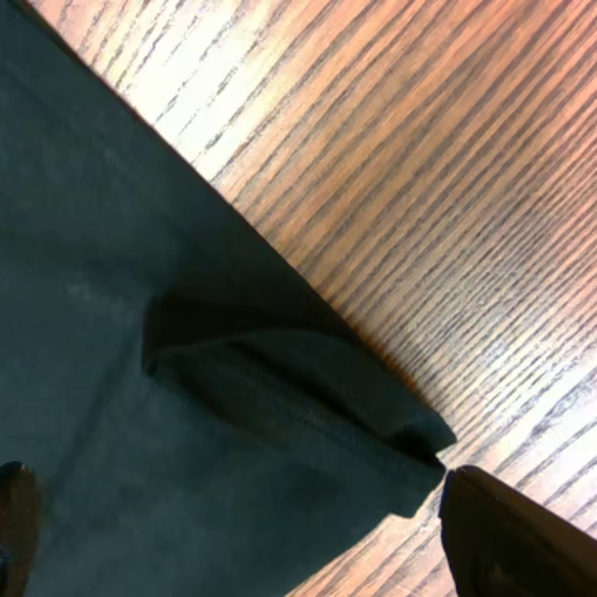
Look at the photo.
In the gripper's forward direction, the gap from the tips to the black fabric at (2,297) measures 10 cm.
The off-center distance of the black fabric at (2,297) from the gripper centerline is 9 cm to the left.
